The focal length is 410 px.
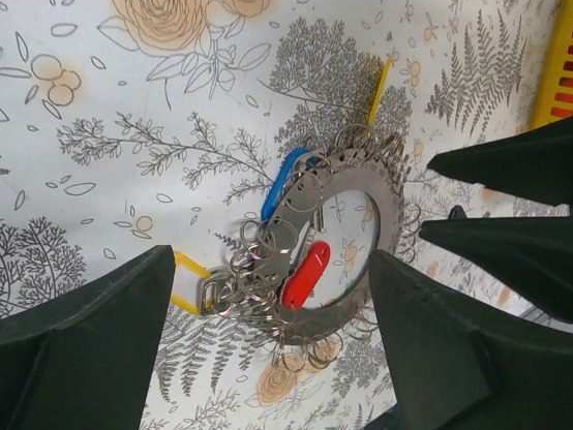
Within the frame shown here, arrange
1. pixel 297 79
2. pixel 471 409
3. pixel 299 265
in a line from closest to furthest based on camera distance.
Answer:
pixel 471 409
pixel 297 79
pixel 299 265

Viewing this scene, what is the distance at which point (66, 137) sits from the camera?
14.6 cm

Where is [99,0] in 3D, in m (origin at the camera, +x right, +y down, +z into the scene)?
(-0.066, -0.076, 0.139)

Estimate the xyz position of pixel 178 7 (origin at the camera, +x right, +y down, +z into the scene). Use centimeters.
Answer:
(-4.3, -8.3, 15.8)

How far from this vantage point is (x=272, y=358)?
0.268 meters

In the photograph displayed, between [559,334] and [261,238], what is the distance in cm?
16.2

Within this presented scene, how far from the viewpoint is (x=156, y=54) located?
158mm

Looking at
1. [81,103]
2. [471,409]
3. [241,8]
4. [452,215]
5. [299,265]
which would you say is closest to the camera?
[471,409]

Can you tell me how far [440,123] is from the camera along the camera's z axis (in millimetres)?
313

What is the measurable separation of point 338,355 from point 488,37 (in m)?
0.277

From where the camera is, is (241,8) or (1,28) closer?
(1,28)

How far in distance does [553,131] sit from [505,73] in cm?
21.3

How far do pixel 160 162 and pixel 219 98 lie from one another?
40 mm

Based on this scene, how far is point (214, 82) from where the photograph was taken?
0.587 feet

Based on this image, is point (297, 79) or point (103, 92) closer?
point (103, 92)

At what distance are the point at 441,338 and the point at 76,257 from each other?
0.141m

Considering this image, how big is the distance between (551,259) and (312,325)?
15.4cm

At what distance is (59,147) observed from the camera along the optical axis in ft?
0.478

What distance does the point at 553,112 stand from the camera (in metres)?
0.407

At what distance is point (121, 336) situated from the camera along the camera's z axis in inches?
3.89

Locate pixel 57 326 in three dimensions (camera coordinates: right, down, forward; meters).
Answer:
(-0.043, 0.021, 0.075)

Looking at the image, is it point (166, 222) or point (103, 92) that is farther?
point (166, 222)

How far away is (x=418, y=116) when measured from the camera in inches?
11.44
